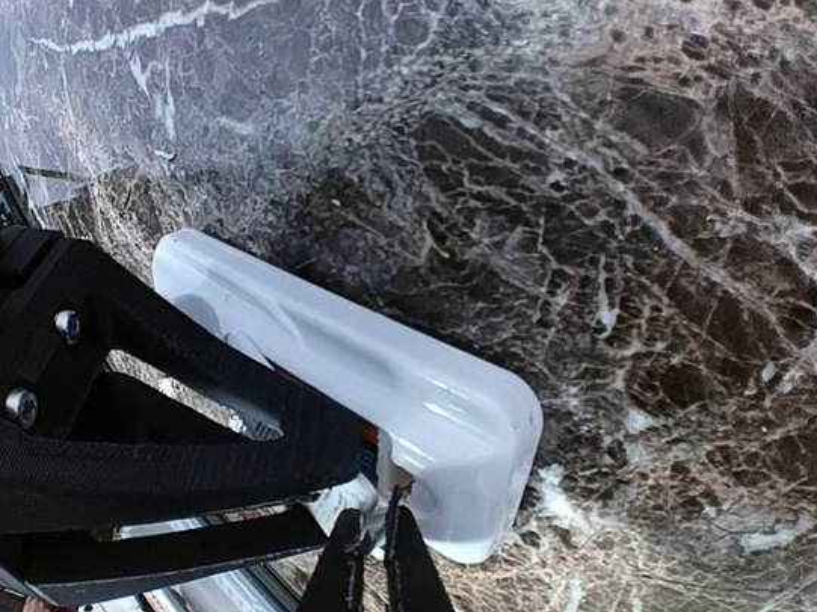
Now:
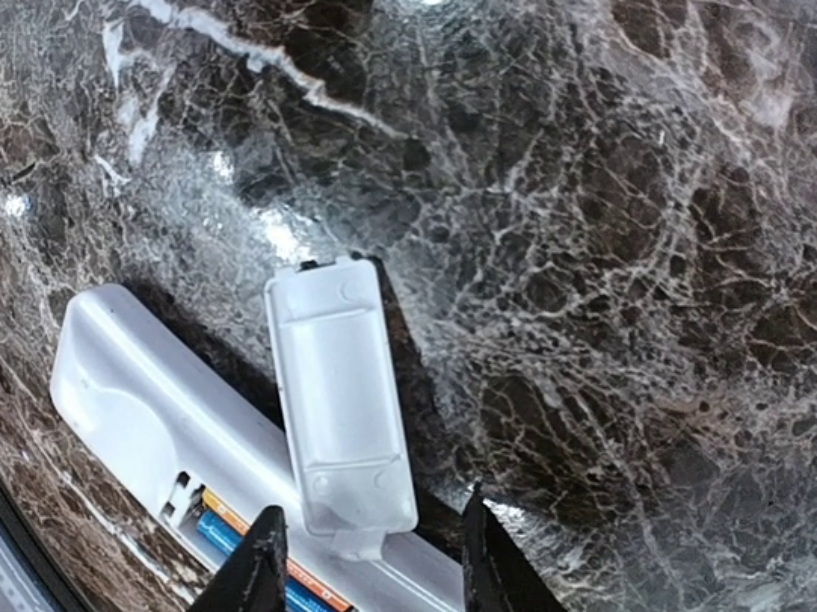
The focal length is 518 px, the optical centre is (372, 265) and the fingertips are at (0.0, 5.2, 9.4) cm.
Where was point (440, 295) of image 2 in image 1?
[349, 88]
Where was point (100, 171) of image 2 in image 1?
[160, 160]
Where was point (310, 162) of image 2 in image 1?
[247, 57]
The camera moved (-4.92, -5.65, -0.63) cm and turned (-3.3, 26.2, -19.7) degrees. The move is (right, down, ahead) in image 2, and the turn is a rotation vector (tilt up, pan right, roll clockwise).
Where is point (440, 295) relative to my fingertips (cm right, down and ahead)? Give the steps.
In image 1: (349, 88)
Lens distortion: small
With the camera's turn undone = (349, 88) rotated by (3.3, -26.2, 19.7) degrees = (170, -8)
Disparity in y = -8 - 295 = -303 px
Pixels from centre = -8 - 265 = -273 px
Depth = (focal length * move down - pixels from centre * move ahead) / disparity = (518 * (-5.65) - (-273) * (-0.63)) / (-303) = (-2926.7 - 171.99) / (-303) = -3098.69 / (-303) = 10.2 cm
Right of the camera = (x - centre x) * depth / focal length = (440 - 372) * 10.2 / 518 = 1.3 cm
Down from the camera = (y - centre y) * depth / focal length = (295 - 265) * 10.2 / 518 = 0.6 cm
Offset = (right, down, depth) - fingertips = (1.3, 0.6, 10.2) - (0.0, 5.2, 9.4) = (1.3, -4.6, 0.8) cm
Between the fingers? no
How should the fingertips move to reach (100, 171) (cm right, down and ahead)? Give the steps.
In image 1: (160, 160)
Lens distortion: large, but it has little effect on this depth
With the camera's turn undone = (160, 160) rotated by (3.3, -26.2, 19.7) degrees = (-130, -58)
Disparity in x = -130 - 100 = -230 px
Pixels from centre = -130 - 372 = -502 px
Depth = (focal length * move right - pixels from centre * move ahead) / disparity = (518 * (-4.92) - (-502) * (-0.63)) / (-230) = (-2548.56 - 316.26) / (-230) = -2864.82 / (-230) = 12.5 cm
Right of the camera ~ -7.3 cm
Down from the camera ~ -2.5 cm
Offset = (right, down, depth) - fingertips = (-7.3, -2.5, 12.5) - (0.0, 5.2, 9.4) = (-7.3, -7.7, 3.1) cm
Between the fingers? no
